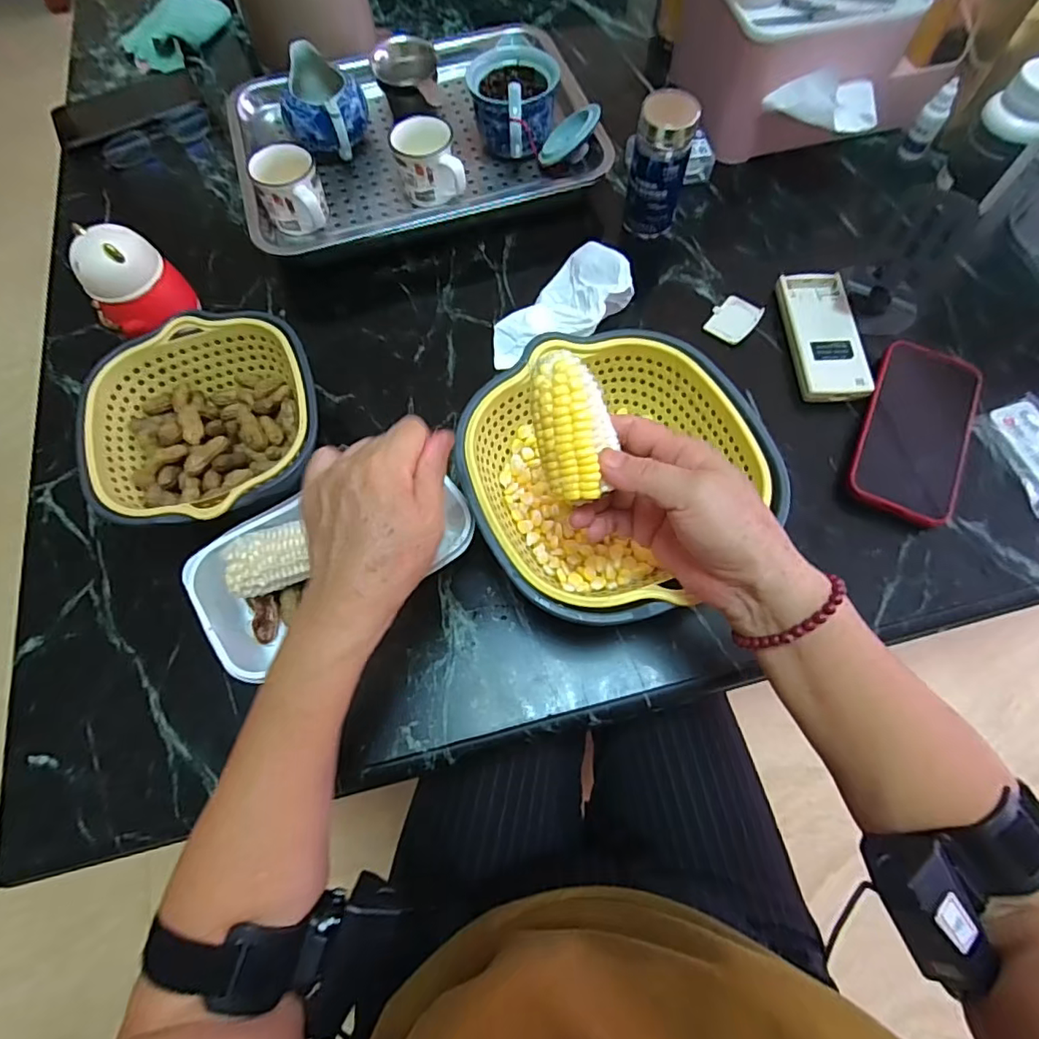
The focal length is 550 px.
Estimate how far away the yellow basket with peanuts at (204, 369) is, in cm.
43.5
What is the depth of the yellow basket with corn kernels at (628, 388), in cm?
40.4
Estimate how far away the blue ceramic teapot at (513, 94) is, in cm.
54.1
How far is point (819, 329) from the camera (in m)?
0.48
